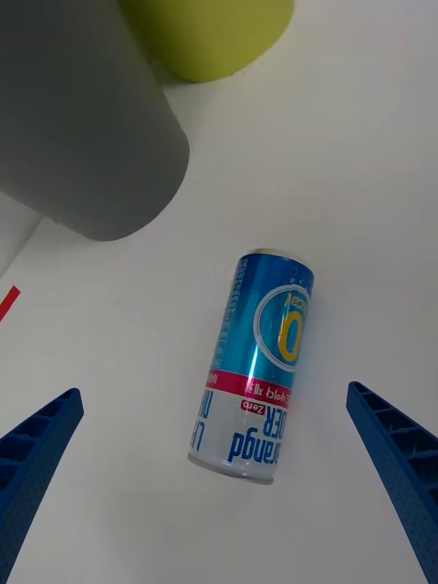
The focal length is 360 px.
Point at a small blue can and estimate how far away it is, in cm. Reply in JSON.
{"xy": [260, 365], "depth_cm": 20.3}
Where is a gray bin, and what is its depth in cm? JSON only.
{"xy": [82, 129], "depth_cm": 25.0}
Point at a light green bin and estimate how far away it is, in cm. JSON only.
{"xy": [208, 34], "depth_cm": 34.3}
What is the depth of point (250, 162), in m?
0.33
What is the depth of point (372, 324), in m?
0.23
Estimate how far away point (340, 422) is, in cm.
21.6
